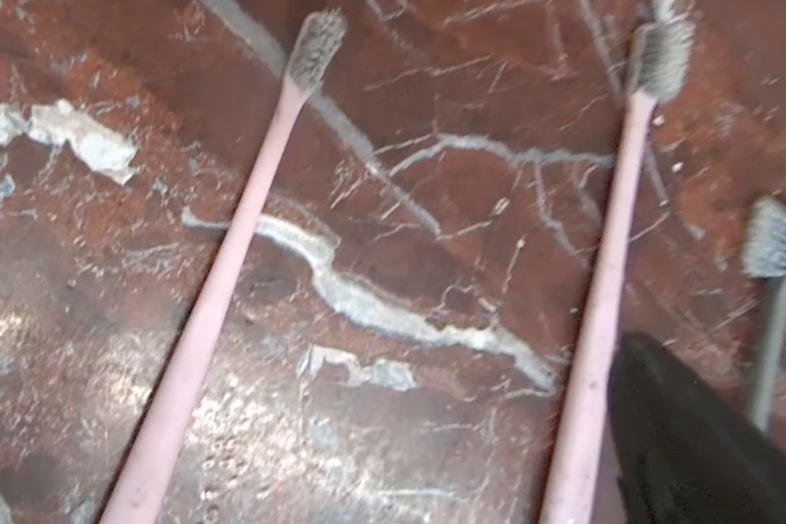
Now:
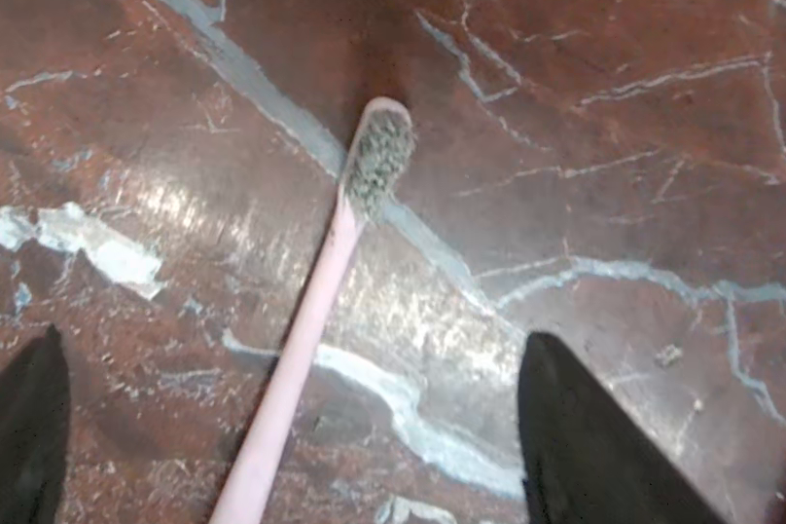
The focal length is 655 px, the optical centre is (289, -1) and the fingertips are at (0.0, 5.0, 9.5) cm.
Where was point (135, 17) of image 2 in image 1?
out of view
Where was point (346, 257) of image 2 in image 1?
[285, 139]
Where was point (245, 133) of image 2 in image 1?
[213, 42]
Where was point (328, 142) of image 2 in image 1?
[275, 49]
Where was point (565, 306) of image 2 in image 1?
[435, 172]
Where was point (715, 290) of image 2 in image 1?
[527, 155]
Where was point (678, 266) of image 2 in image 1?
[504, 138]
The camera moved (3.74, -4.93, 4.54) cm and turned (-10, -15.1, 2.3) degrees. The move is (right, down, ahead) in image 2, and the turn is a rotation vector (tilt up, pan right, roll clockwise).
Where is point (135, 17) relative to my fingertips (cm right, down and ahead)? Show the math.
Same point in image 1: out of view, so can't triangulate
Depth by eye ≈ 14.1 cm
Right of the camera = (x − centre x) × depth ÷ focal length = (135 − 289) × 14.1 ÷ 655 = -3.3 cm
Down from the camera = (y − centre y) × depth ÷ focal length = (17 − (-1)) × 14.1 ÷ 655 = 0.4 cm
From the fingertips = (right, down, depth) − fingertips = (-3.3, 0.4, 14.1) − (0.0, 5.0, 9.5) = (-3.3, -4.6, 4.6) cm
Is that point where the fingertips would close? no
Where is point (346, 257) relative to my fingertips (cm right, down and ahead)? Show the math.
Same point in image 1: (285, 139)
Lens distortion: small
Without the rotation = (285, 139) rotated by (10, 15.1, -2.3) degrees = (463, 21)
Parallax in y = 21 − 257 = -236 px
Pixels from centre = 21 − (-1) = 22 px
Depth = (focal length × move down − pixels from centre × move ahead) ÷ parallax = (655 × (-4.93) − 22 × 4.54) ÷ (-236) = (-3229.15 − 99.88) ÷ (-236) = -3329.03 ÷ (-236) = 14.1 cm
Right of the camera ≈ 1.2 cm
Down from the camera ≈ 5.2 cm
From the fingertips = (right, down, depth) − fingertips = (1.2, 5.2, 14.1) − (0.0, 5.0, 9.5) = (1.2, 0.2, 4.6) cm
Is that point where the fingertips would close? no
